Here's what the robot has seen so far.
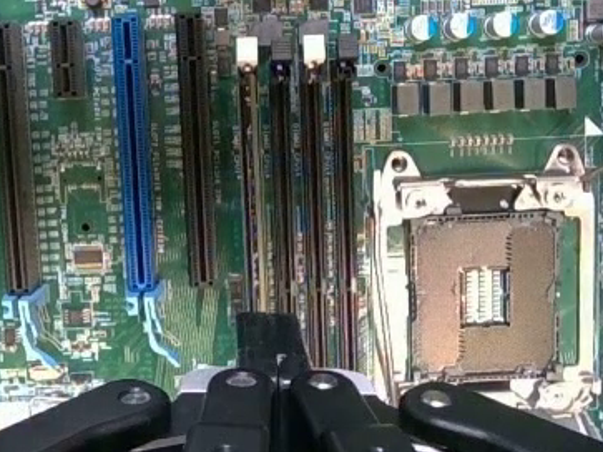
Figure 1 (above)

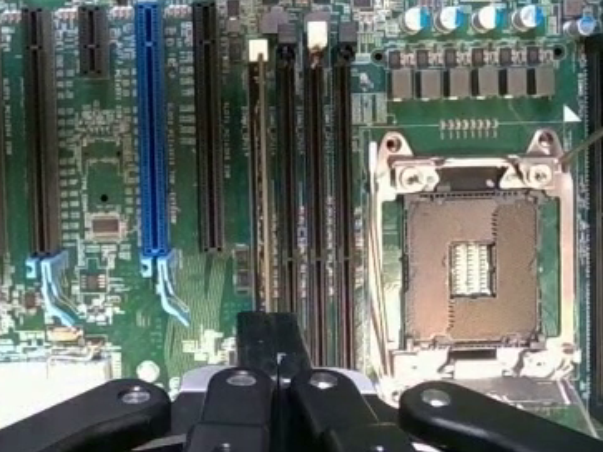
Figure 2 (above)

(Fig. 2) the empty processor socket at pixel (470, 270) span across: 49 millimeters
